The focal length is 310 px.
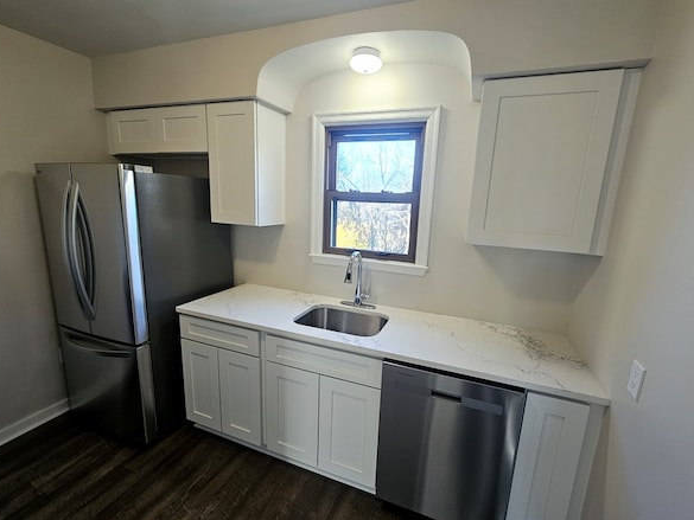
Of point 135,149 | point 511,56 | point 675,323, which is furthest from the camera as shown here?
point 135,149

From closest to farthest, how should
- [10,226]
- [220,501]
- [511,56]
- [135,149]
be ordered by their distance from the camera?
[511,56], [220,501], [10,226], [135,149]

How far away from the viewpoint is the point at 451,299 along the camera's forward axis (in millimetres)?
1914

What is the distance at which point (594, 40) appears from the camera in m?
1.21

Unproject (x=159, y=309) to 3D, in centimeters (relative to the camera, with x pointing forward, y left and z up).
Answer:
(189, 114, -30)

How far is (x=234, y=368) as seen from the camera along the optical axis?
5.97 ft

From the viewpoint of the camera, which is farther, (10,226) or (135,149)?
(135,149)

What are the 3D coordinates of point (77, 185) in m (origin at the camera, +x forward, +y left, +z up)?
(1.73, 1.48, 0.41)

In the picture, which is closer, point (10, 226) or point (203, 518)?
point (203, 518)

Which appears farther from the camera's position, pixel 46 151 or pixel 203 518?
pixel 46 151

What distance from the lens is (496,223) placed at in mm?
1487

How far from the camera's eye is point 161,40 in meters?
1.92

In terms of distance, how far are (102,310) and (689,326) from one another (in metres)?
2.57

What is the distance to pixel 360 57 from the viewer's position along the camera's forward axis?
5.45 feet

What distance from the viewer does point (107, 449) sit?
1.92 meters

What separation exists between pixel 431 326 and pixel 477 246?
0.55m

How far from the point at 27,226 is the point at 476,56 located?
2715 mm

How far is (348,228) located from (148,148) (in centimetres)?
150

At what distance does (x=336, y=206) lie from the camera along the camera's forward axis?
2187 millimetres

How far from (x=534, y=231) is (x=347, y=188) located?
117 centimetres

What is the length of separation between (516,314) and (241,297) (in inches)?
69.1

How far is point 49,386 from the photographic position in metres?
2.15

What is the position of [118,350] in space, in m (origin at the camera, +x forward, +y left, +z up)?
(1.85, 1.36, -0.54)
